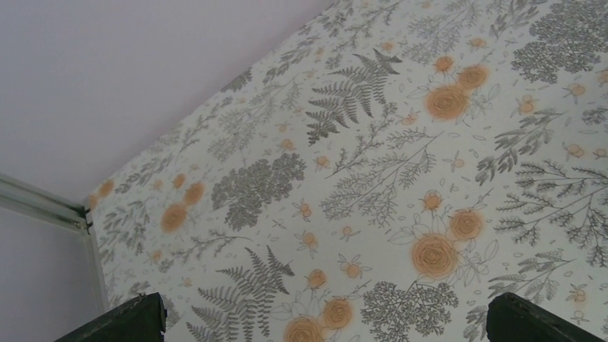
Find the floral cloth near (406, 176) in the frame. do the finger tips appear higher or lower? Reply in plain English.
The finger tips are lower in the frame.
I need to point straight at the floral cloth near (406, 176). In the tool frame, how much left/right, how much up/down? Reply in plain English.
The in-plane displacement from the gripper axis to the floral cloth near (406, 176) amounts to 8.7 cm to the right and 6.7 cm down.
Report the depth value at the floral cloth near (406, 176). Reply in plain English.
The floral cloth near (406, 176) sits about 35.8 cm away.
